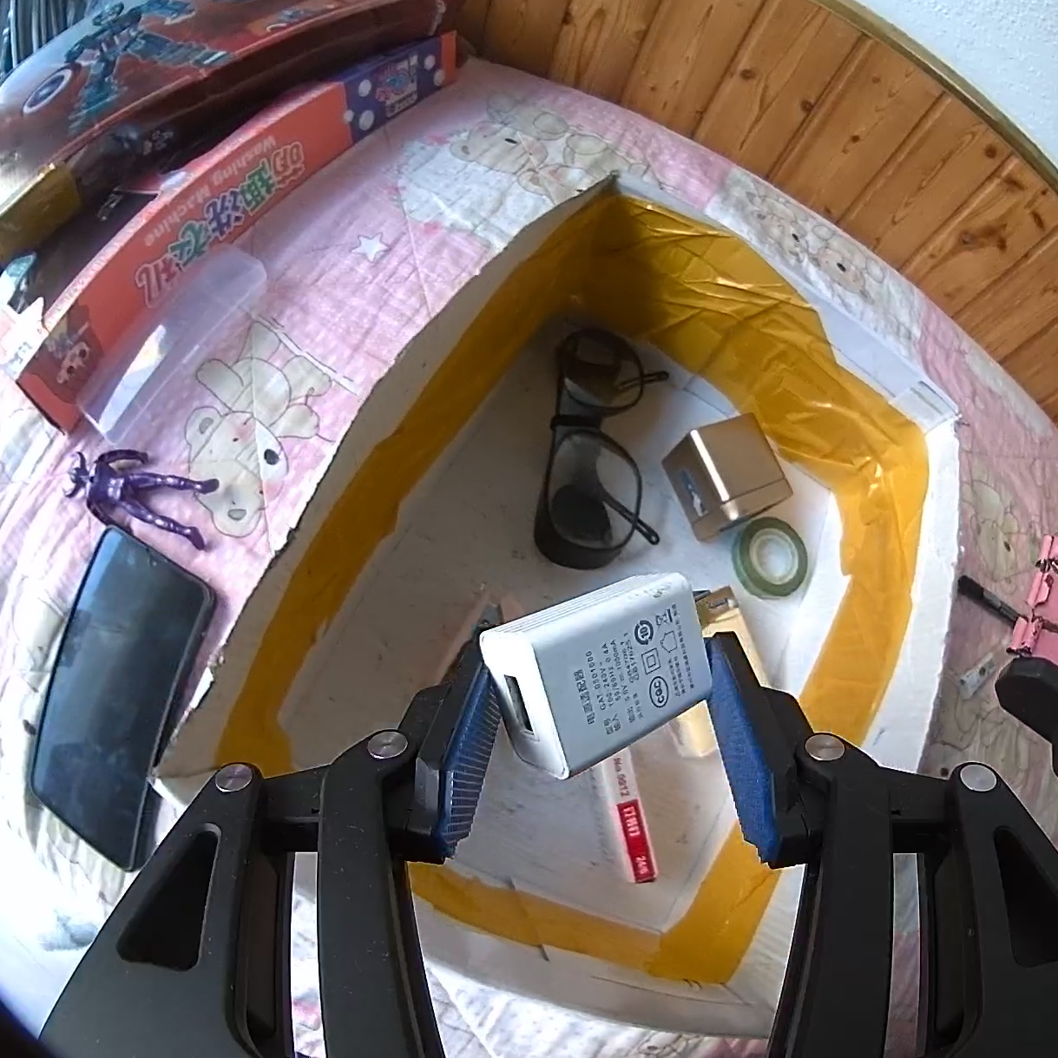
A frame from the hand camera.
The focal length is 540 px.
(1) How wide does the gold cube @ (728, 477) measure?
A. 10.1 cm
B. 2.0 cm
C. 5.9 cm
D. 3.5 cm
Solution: C
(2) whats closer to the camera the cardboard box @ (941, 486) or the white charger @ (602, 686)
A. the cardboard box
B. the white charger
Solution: B
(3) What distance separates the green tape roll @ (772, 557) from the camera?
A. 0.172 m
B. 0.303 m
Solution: B
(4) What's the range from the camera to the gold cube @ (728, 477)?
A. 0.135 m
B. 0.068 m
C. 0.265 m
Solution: C
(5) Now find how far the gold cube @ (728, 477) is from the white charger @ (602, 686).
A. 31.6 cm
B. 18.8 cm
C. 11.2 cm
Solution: B
